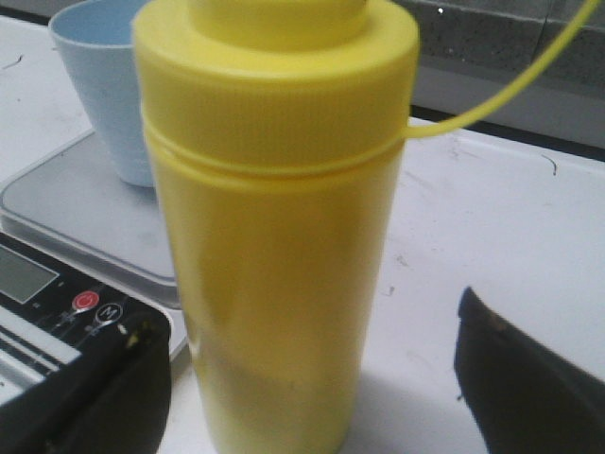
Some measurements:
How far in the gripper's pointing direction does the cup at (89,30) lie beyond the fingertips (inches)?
6.3 inches along the approach axis.

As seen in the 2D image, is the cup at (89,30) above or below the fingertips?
In the 2D image, the cup at (89,30) is above the fingertips.

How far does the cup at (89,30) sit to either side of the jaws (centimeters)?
Probably 11.2 centimeters to the left.

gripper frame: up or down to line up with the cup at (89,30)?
It's up.

